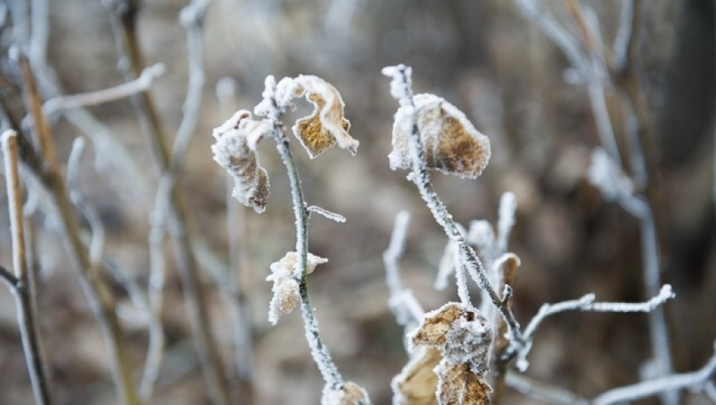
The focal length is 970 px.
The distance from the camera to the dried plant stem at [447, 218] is 0.259 meters.
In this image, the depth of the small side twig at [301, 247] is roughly 0.270 meters.
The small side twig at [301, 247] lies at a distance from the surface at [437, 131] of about 0.050 meters.
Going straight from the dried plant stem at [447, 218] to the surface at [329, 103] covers 0.044 meters.
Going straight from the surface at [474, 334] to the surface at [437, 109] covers 0.062 meters.
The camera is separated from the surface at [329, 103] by 0.252 meters.
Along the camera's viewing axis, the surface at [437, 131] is 0.257 meters out.
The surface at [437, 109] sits 0.255 meters from the camera.
